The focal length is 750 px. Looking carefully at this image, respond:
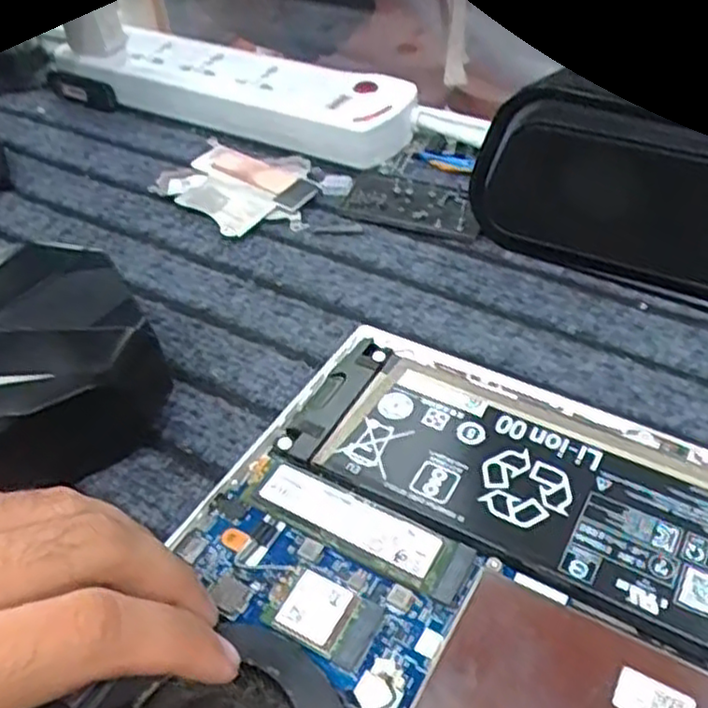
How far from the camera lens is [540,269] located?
374 millimetres

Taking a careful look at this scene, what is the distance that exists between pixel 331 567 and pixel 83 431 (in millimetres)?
117

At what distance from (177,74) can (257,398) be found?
0.269 meters

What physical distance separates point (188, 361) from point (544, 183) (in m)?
0.188

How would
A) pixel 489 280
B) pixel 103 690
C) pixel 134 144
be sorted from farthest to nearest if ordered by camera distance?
pixel 134 144, pixel 489 280, pixel 103 690

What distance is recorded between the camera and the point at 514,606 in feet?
0.755

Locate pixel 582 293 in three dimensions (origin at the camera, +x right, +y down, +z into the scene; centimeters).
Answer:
(11.1, -2.9, 36.1)

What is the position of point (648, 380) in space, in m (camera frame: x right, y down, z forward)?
(0.127, 0.011, 0.320)

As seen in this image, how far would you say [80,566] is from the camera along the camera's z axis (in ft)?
0.611

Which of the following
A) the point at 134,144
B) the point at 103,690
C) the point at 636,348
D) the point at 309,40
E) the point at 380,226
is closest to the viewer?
the point at 103,690

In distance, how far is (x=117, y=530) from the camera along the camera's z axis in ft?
0.650

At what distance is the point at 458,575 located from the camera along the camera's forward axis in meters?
0.242

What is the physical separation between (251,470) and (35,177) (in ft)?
0.920

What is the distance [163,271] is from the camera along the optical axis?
0.390 metres

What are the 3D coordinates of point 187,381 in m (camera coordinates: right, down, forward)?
(-0.075, 0.012, 0.337)

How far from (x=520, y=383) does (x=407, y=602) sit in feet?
0.372

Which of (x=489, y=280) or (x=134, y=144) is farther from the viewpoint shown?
(x=134, y=144)

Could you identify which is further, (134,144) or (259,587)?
(134,144)

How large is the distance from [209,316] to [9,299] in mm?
90

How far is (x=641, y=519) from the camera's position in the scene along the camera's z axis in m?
0.250

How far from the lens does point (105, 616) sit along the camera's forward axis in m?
0.169

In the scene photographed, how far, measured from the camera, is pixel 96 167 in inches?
18.28

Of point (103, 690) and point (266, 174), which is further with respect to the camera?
point (266, 174)
